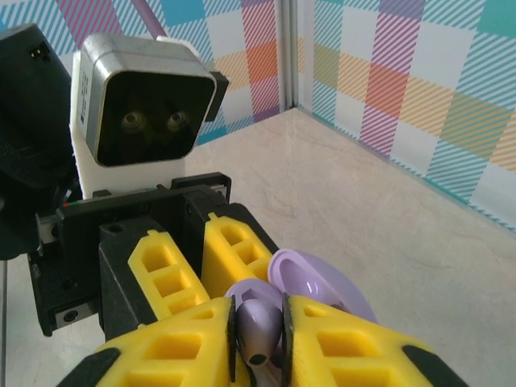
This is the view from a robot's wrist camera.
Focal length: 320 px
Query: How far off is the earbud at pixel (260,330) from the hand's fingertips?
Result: 1.1 cm
